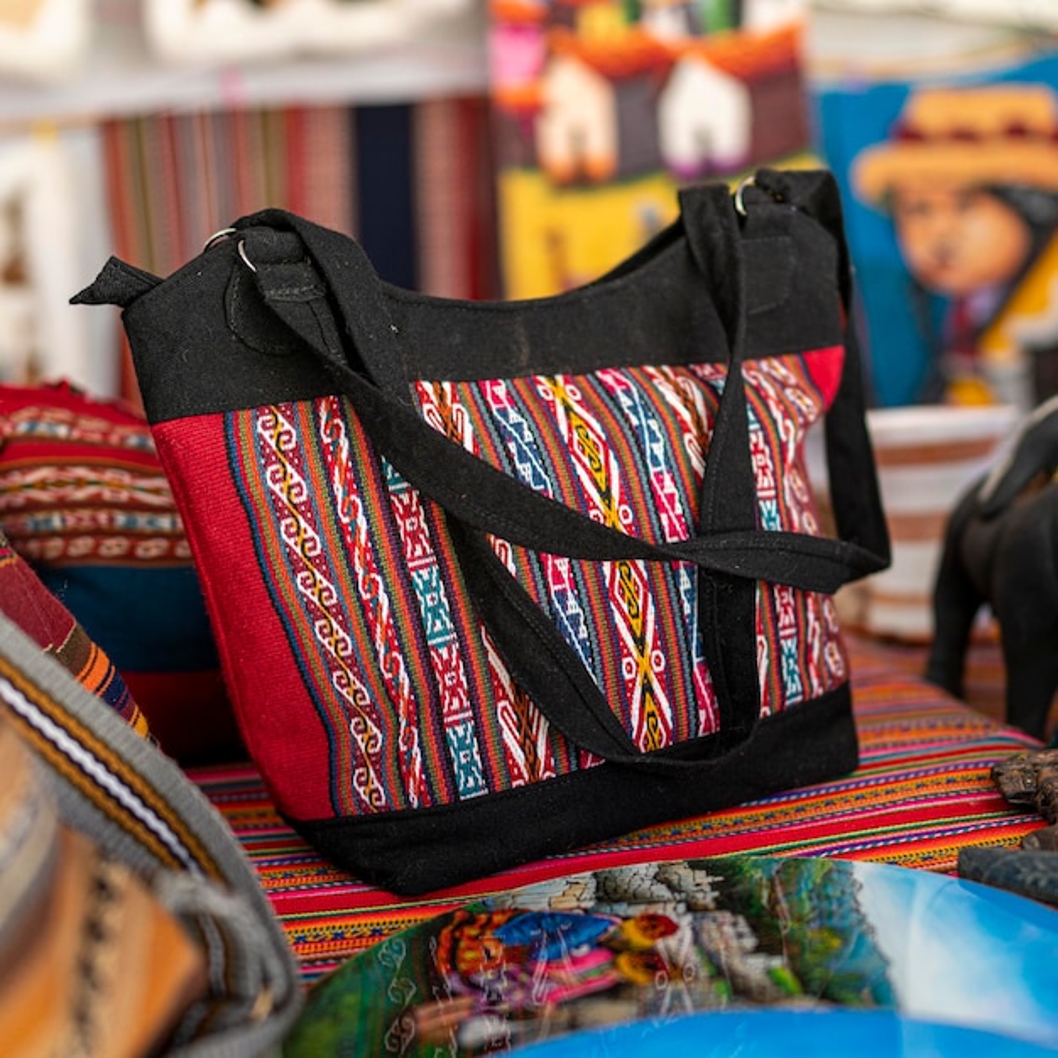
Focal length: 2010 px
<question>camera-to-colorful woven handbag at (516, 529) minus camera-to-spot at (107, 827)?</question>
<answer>about 7.2 inches</answer>
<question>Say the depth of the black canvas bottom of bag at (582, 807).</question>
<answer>about 41.3 inches</answer>
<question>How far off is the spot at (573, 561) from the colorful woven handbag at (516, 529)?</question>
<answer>about 2.1 inches</answer>
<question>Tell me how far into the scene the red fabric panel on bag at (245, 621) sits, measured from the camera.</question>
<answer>about 39.4 inches</answer>
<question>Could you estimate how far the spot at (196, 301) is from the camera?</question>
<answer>about 38.9 inches</answer>
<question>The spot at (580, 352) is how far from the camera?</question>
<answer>about 42.8 inches</answer>
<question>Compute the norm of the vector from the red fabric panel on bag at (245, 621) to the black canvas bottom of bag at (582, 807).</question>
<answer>about 7.9 inches</answer>
